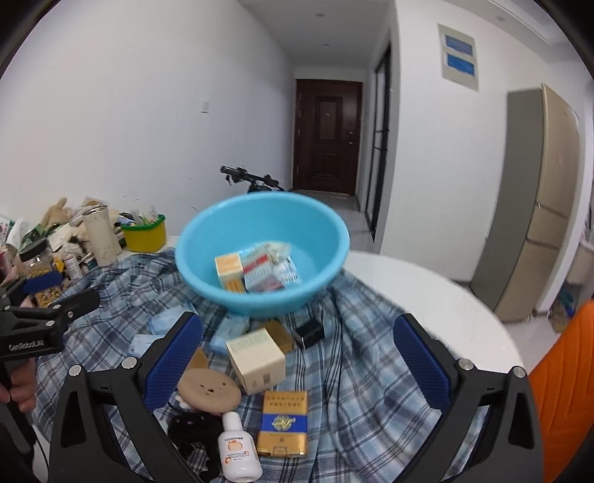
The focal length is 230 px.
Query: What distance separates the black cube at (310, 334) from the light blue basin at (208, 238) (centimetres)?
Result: 28.5 centimetres
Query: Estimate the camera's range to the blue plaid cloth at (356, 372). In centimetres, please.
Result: 27.4 centimetres
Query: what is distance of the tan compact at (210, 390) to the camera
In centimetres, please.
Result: 22.7 centimetres
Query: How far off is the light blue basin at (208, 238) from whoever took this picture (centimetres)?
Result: 45.4 centimetres
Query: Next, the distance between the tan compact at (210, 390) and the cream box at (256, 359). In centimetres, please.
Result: 7.5 centimetres
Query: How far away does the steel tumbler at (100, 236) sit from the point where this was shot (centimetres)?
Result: 43.9 centimetres
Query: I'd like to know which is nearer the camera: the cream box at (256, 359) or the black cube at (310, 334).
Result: the cream box
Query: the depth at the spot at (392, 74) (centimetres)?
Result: 125.4 centimetres
